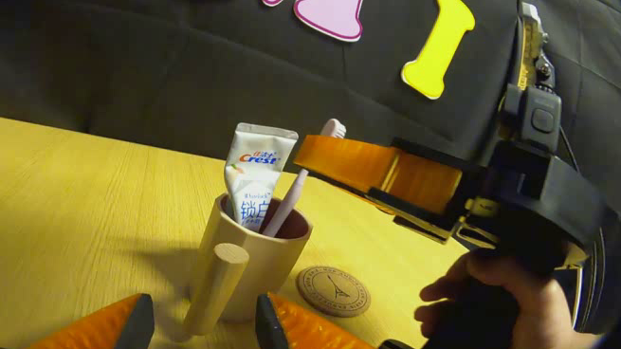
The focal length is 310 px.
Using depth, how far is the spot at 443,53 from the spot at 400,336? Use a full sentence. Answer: Going straight from the spot at 443,53 to the spot at 400,336 covers 66.4cm.
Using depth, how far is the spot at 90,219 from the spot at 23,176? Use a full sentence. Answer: Going straight from the spot at 90,219 to the spot at 23,176 covers 12.5cm.
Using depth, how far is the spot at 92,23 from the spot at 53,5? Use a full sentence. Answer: Going straight from the spot at 92,23 to the spot at 53,5 covers 7.9cm.
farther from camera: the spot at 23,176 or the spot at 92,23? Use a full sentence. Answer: In this photo, of the spot at 23,176 and the spot at 92,23, the more distant one is the spot at 92,23.
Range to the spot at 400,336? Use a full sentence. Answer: The distance between the lens and the spot at 400,336 is 28.3cm.
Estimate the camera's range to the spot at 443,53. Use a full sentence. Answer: Along the camera's viewing axis, the spot at 443,53 is 64.2cm out.
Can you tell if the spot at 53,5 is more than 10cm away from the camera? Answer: Yep
